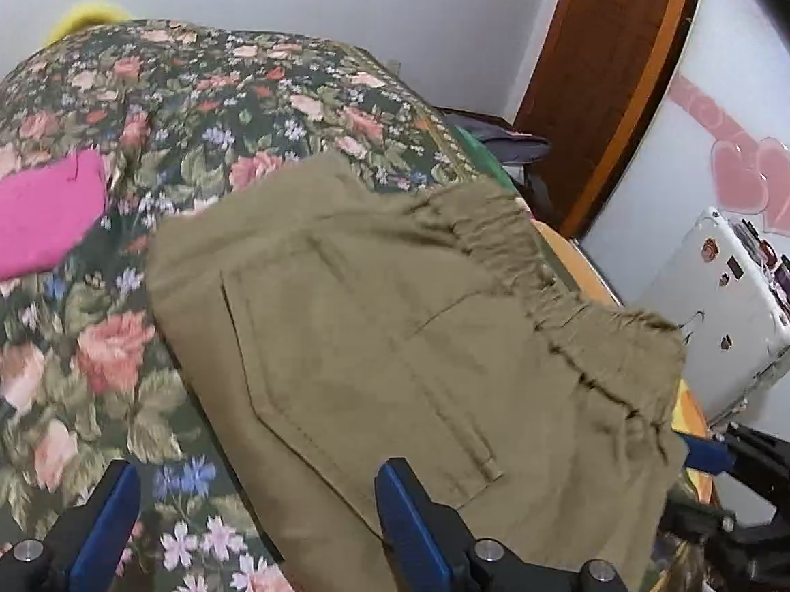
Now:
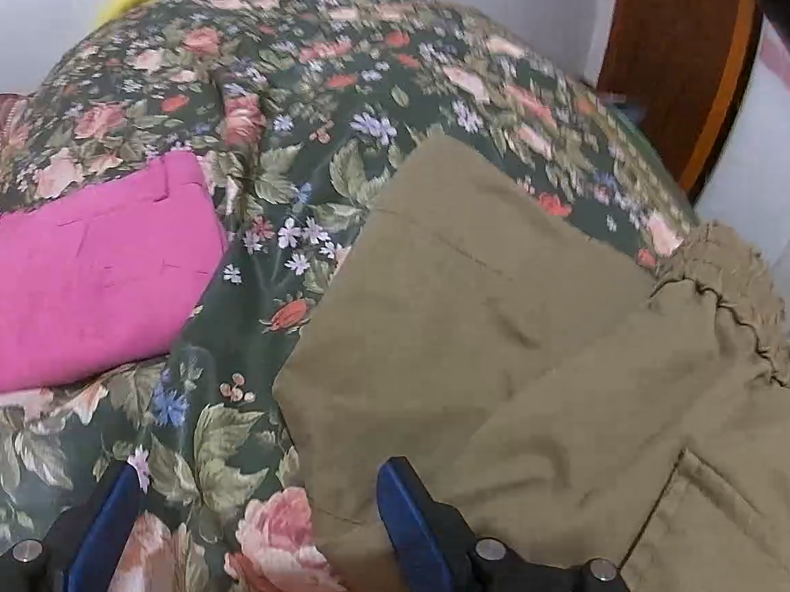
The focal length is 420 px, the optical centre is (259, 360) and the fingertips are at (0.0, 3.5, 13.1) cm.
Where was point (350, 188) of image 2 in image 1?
[193, 176]
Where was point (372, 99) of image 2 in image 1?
[223, 118]
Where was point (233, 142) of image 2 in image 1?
[124, 145]
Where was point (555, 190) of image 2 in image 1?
[357, 179]
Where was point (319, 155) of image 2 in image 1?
[178, 155]
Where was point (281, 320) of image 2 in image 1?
[131, 248]
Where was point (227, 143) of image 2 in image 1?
[121, 146]
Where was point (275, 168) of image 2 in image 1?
[150, 164]
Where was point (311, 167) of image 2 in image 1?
[171, 162]
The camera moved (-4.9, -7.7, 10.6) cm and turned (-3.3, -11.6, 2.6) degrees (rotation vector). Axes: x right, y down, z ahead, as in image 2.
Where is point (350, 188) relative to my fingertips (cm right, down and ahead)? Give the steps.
Match in image 1: (193, 176)
Lens distortion: too large to triangulate
Depth by eye: about 21.9 cm
Right of the camera: about 5.1 cm
Down from the camera: about -9.7 cm
Offset = (right, down, depth) - fingertips = (5.1, -9.7, 21.9) - (0.0, 3.5, 13.1) = (5.1, -13.2, 8.8) cm
Between the fingers? no
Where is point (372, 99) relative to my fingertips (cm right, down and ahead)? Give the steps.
Match in image 1: (223, 118)
Lens distortion: too large to triangulate
Depth by eye: about 23.1 cm
Right of the camera: about 7.5 cm
Down from the camera: about -17.2 cm
Offset = (right, down, depth) - fingertips = (7.5, -17.2, 23.1) - (0.0, 3.5, 13.1) = (7.5, -20.7, 10.0) cm
Between the fingers? no
